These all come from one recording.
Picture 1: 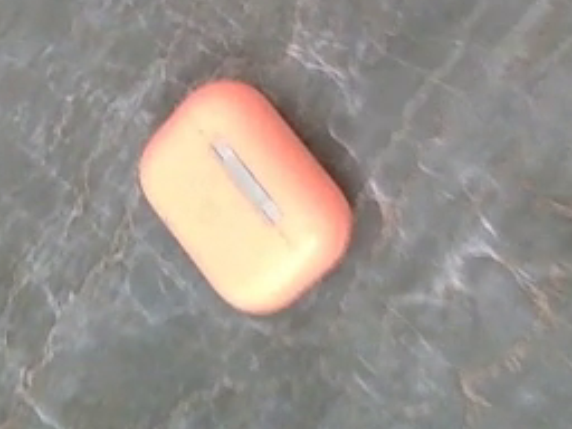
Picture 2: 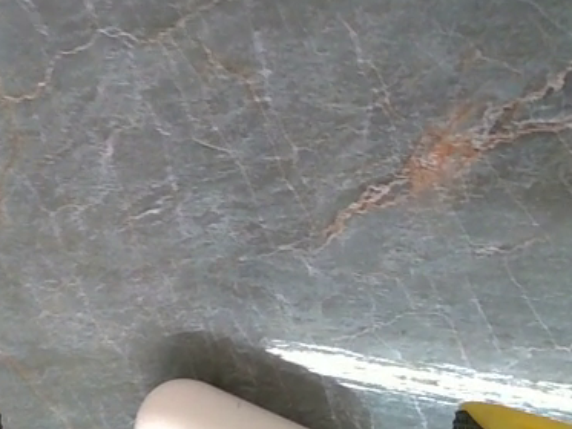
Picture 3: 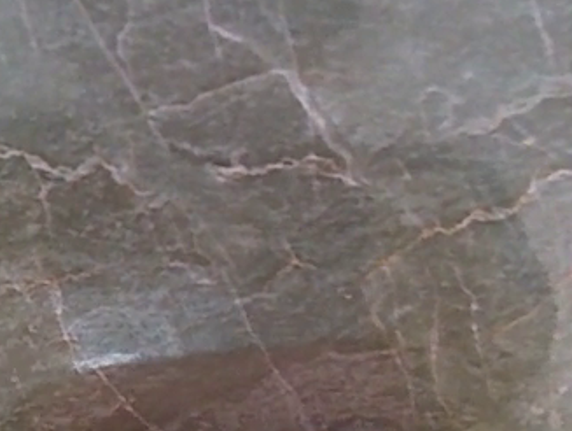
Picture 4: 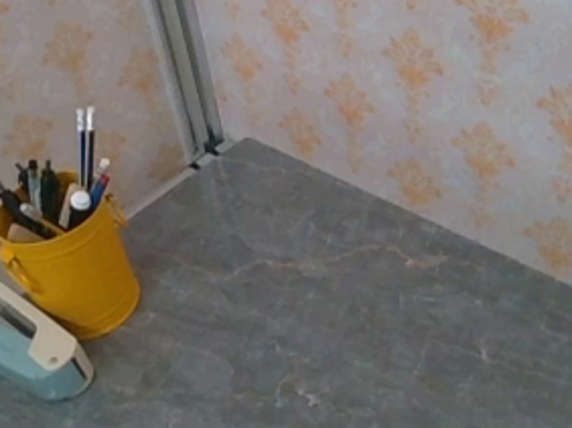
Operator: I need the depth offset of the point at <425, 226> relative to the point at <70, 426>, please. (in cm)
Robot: About 12.1 cm
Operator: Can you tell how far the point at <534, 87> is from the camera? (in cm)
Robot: About 57.9 cm
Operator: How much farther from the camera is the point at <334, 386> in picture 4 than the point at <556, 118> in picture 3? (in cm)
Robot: 53.5 cm
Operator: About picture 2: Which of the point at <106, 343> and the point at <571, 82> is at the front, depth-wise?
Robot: The point at <571, 82>
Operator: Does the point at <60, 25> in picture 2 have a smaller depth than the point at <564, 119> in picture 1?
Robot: Yes
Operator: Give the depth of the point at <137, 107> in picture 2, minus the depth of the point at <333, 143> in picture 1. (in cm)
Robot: -9.7 cm
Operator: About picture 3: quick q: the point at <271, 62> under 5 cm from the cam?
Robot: No
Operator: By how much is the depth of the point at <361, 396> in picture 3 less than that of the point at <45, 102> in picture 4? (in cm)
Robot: 68.3 cm
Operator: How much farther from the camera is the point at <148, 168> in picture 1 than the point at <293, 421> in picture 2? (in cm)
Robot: 9.2 cm
